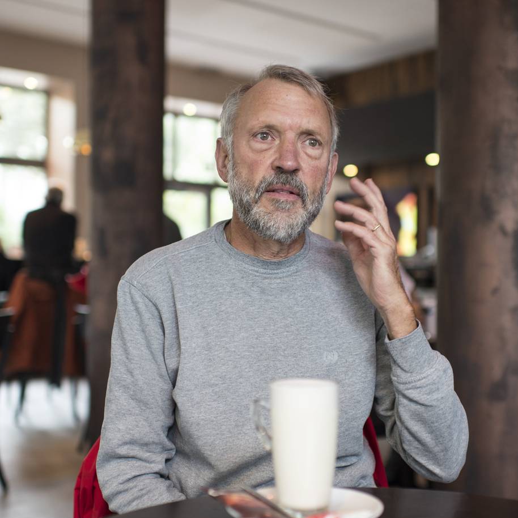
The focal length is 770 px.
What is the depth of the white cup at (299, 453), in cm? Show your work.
Endpoints: (303, 378), (303, 512)
Real span ≈ 12.6 cm
Span in the image = 512 − 378 = 134 px
Distance from the camera = focal length × real span ÷ span in the image = 770 × 12.6 ÷ 134 = 72.4 cm
